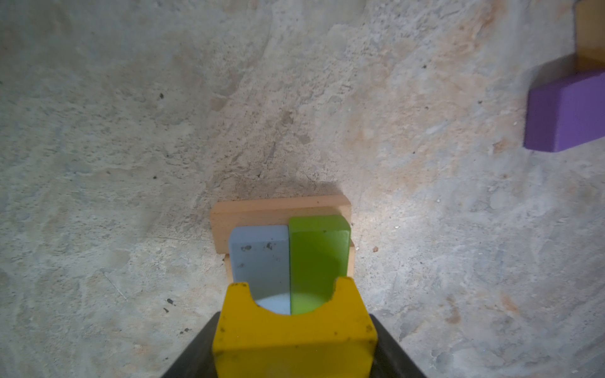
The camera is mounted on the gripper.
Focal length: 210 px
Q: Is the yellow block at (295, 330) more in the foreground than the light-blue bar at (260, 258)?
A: yes
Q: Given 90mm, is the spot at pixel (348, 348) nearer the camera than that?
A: yes
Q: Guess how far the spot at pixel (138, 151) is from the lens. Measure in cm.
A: 11.1cm
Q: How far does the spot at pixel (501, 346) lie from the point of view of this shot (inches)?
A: 7.0in
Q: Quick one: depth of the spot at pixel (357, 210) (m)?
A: 0.129m
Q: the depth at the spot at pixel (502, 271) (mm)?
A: 151mm
